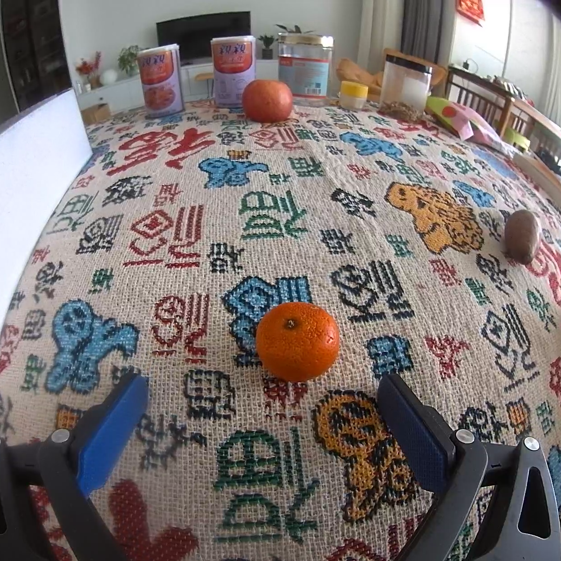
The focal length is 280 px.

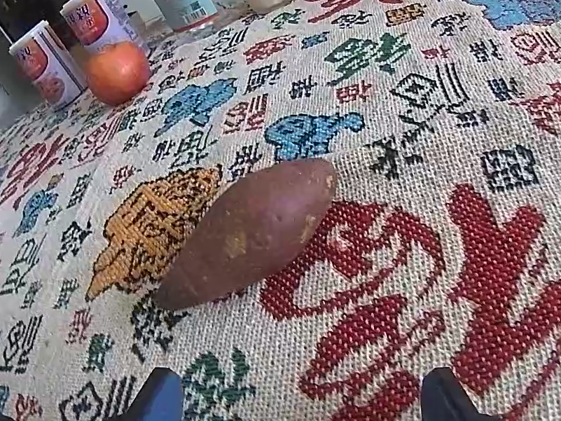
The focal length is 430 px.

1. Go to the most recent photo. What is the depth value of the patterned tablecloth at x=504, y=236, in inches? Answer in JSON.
{"estimate_in": 5.9}
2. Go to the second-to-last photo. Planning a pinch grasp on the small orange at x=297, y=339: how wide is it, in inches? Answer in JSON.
{"estimate_in": 1.3}
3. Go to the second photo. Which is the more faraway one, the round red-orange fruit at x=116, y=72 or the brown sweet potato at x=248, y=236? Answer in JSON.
{"estimate": "round red-orange fruit"}
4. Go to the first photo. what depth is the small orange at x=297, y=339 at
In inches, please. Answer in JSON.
{"estimate_in": 3.9}
